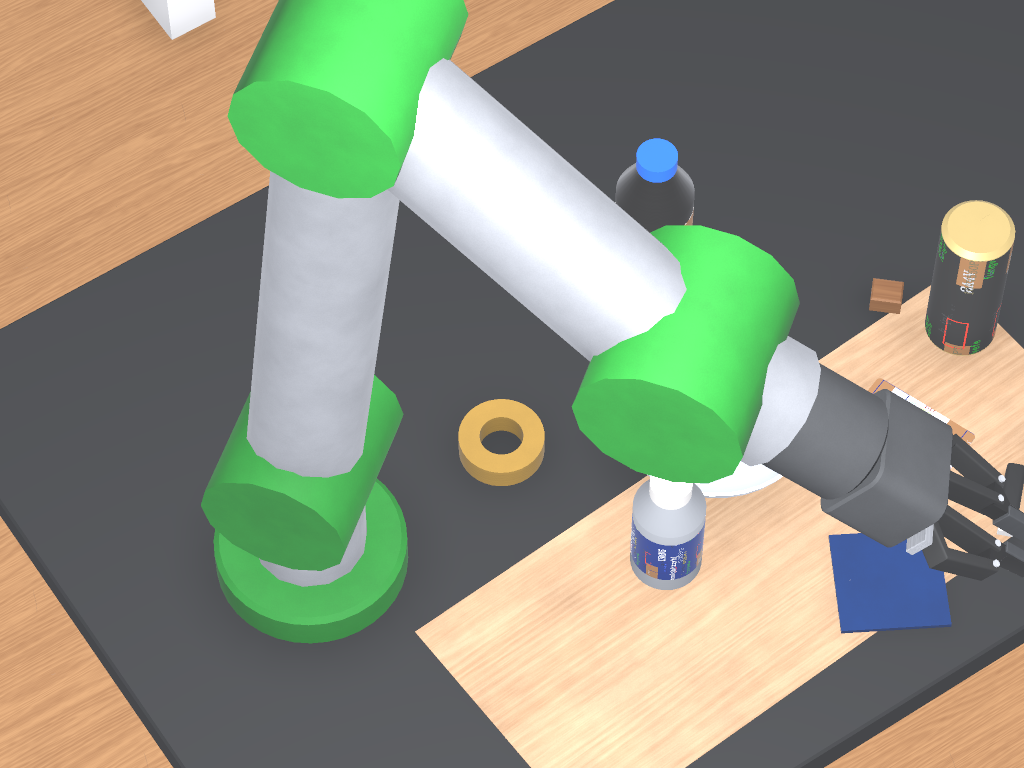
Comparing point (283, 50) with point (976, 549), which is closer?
point (283, 50)

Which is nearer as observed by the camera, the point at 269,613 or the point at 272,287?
the point at 272,287

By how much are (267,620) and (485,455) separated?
0.681 ft

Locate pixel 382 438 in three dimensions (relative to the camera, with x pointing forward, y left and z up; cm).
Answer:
(252.6, 8.9, -3.7)

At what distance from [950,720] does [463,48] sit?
0.95 metres

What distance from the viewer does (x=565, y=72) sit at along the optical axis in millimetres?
2888

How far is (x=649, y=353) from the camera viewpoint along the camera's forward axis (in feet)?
6.99

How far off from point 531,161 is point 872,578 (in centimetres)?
63.5

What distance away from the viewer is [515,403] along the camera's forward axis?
2703mm

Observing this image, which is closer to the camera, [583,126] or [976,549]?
[976,549]

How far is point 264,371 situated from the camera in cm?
238.3

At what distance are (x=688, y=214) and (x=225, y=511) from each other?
43.0cm

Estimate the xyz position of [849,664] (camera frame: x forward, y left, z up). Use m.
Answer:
(2.610, -0.239, -0.199)

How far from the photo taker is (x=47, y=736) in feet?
11.76

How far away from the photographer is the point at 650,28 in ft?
9.55

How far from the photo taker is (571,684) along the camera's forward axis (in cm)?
260.1

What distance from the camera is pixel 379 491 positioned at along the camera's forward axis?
8.679ft

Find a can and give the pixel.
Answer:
(969, 277)
